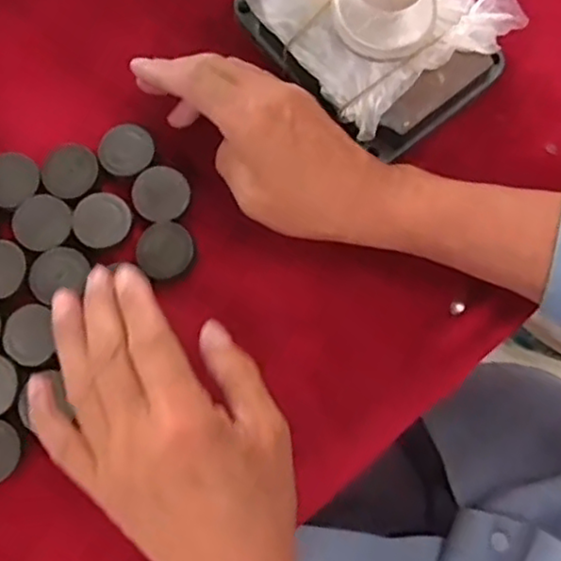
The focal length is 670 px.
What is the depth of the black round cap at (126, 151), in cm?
40.1
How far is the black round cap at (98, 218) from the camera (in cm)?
38.8
